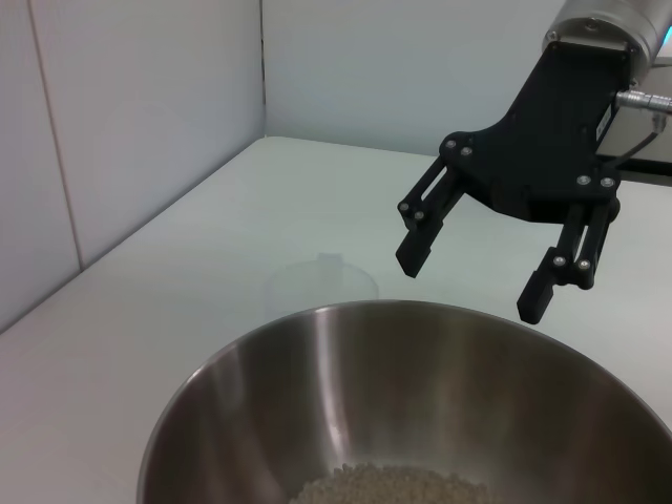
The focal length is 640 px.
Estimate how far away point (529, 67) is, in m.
0.733
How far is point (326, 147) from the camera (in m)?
0.822
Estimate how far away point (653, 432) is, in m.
0.287
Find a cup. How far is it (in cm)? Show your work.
Location: (320, 287)
Edges: (263, 293), (366, 272)
Size in pixels = √((366 − 263)² + (293 − 272)²) = 105 px
True size ≈ 9.2 cm
Distance from the camera = focal length × true size / size in pixels = 640 × 9.2 / 105 = 56.1 cm
